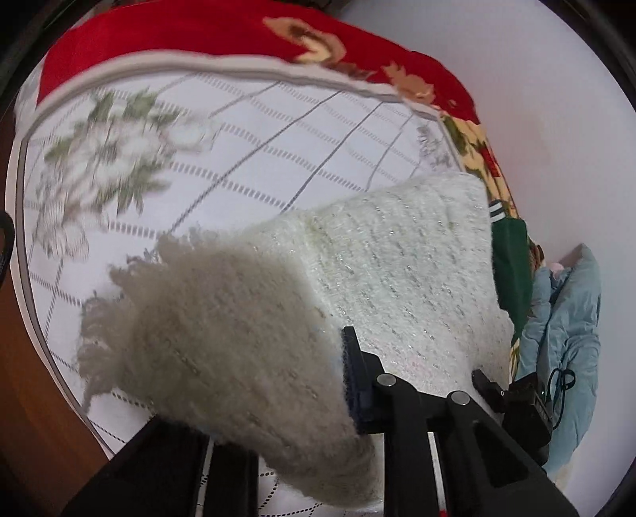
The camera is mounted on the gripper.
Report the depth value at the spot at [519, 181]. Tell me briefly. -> The spot at [519, 181] lies at roughly 32.6 in from the camera.
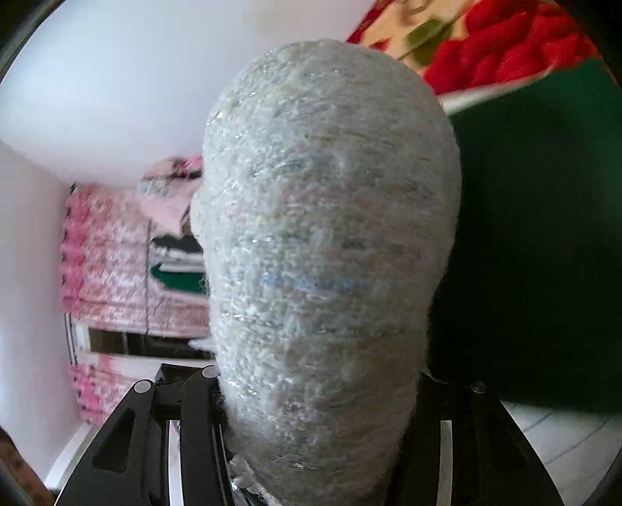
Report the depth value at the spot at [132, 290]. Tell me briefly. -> The spot at [132, 290] lies at roughly 85.6 in from the camera.
